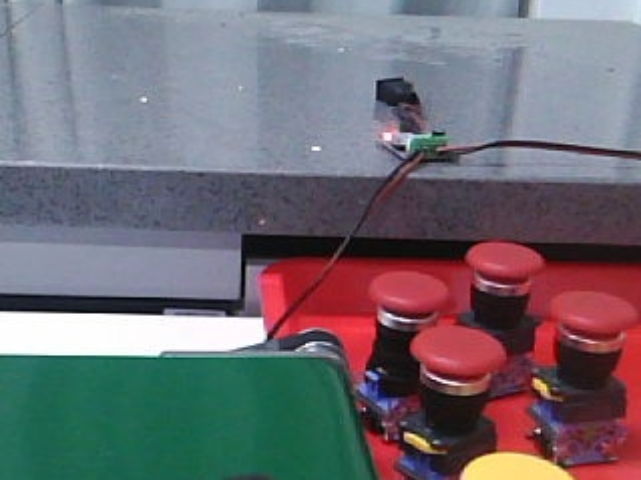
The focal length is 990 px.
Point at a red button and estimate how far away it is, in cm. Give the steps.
Position in the image: (451, 350)
Edge pixels: (412, 352), (503, 352)
Apparent size = 503 − 412 = 91 px
Physical size ≈ 3.6 cm
Distance from the camera = focal length × physical size / apparent size = 990 × 3.6 / 91 = 39.2 cm
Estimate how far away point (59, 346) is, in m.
0.56
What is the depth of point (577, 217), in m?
0.57
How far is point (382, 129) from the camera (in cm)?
65.3
